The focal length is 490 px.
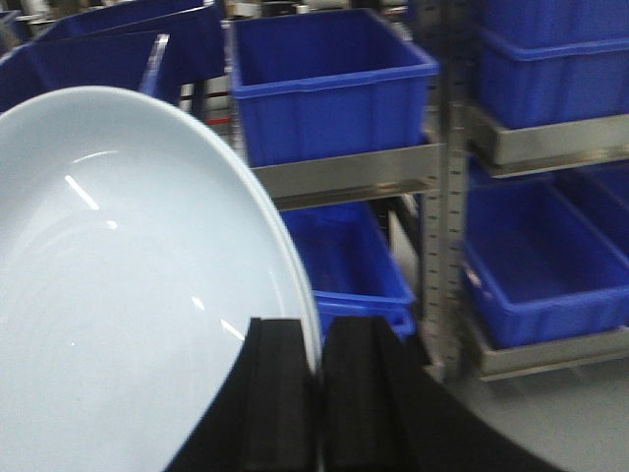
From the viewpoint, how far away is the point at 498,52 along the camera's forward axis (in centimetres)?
99.8

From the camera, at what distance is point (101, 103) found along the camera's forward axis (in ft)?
0.572

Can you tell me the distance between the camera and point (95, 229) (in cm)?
18.9

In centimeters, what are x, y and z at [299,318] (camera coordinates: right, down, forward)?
(-0.4, 2.5, 12.2)

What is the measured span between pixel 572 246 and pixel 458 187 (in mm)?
596

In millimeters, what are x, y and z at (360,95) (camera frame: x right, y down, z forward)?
(83, -224, 888)

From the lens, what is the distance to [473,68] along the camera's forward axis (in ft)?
3.549

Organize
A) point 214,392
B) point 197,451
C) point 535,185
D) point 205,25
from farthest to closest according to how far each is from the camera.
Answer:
point 535,185 > point 205,25 > point 214,392 > point 197,451

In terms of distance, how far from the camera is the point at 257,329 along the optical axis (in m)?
0.108

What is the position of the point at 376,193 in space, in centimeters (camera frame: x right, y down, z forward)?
(12.4, -5.1, 97.0)

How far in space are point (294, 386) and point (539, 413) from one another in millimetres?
1371

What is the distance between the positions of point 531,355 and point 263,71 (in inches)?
39.14

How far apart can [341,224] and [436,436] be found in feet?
3.905

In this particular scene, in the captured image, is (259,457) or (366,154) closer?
(259,457)

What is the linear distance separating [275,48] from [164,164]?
0.956 m

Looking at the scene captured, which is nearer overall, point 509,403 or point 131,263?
point 131,263

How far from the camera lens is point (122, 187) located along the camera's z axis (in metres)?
0.184

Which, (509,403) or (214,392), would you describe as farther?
(509,403)

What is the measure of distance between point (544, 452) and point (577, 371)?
31.5cm

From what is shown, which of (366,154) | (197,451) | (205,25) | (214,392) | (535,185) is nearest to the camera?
(197,451)

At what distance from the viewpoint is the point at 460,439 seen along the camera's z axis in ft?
0.230

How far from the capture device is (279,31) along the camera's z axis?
1048mm

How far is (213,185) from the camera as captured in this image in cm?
16.9
